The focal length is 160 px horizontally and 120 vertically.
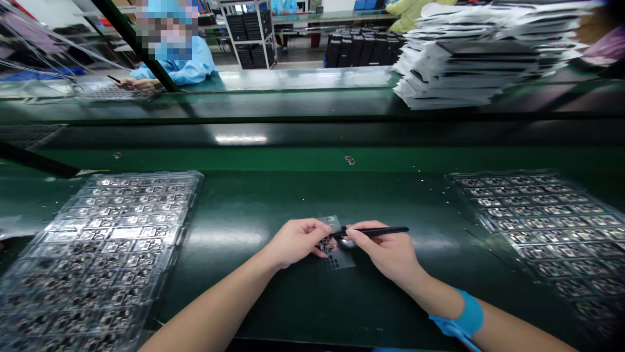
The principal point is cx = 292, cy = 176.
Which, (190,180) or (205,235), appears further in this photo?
(190,180)

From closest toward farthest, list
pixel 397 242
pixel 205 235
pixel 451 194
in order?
1. pixel 397 242
2. pixel 205 235
3. pixel 451 194

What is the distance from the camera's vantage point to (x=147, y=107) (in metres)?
0.894

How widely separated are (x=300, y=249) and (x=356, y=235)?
0.092 metres

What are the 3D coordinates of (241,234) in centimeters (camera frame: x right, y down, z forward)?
(-10.6, 15.9, 32.4)

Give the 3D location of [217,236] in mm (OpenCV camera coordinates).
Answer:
(-156, 164, 324)

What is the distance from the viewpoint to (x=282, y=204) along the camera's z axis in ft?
1.186

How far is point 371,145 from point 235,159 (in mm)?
436

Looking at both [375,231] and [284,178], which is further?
[284,178]

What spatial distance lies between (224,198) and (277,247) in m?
0.222

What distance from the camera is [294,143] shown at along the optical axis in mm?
508

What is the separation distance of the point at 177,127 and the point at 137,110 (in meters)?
0.590

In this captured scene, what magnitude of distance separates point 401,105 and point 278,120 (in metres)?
0.548

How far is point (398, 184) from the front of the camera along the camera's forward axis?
0.387 metres

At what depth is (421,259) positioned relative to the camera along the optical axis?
0.288 metres

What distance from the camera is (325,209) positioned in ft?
1.161

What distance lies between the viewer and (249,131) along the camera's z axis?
572mm

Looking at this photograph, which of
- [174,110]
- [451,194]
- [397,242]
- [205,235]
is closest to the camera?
[397,242]

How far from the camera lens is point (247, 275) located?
218 mm

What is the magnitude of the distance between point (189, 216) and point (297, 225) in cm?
26.4

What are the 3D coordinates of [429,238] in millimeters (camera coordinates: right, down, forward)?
(270, 161, 307)

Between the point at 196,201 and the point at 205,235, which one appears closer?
the point at 205,235

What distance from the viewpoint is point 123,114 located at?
927 mm
